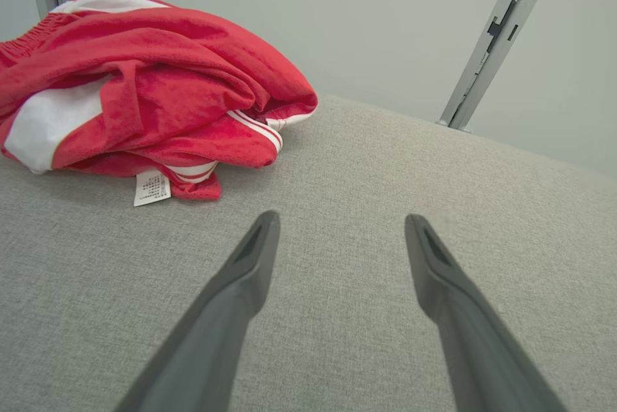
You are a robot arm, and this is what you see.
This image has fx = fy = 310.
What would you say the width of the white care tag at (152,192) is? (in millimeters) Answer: 26
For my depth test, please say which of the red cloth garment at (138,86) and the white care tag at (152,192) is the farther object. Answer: white care tag
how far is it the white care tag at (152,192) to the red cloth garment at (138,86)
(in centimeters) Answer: 7.3
